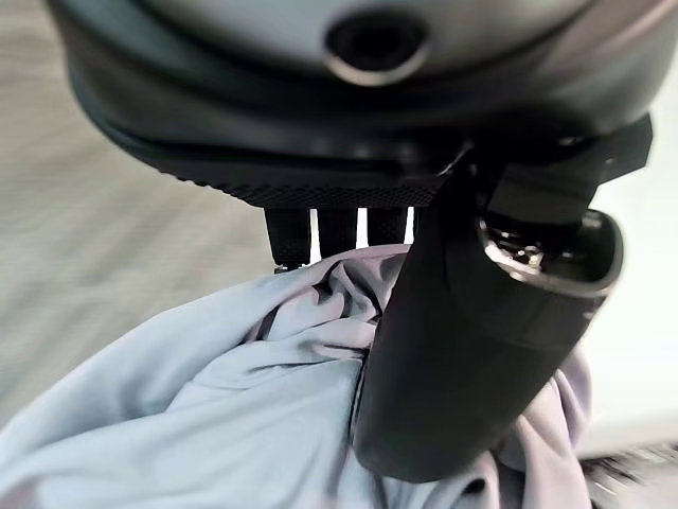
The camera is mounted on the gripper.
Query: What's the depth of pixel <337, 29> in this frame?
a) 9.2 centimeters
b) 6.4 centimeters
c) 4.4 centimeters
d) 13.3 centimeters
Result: c
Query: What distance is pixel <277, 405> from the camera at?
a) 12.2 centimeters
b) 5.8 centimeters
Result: a
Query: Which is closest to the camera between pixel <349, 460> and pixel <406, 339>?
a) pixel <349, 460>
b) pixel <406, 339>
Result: b
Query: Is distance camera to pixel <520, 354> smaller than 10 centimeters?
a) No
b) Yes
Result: b
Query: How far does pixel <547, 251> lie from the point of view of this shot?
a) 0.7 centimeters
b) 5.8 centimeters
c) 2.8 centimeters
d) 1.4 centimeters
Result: b
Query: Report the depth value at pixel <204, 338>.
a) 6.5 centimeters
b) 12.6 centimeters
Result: b
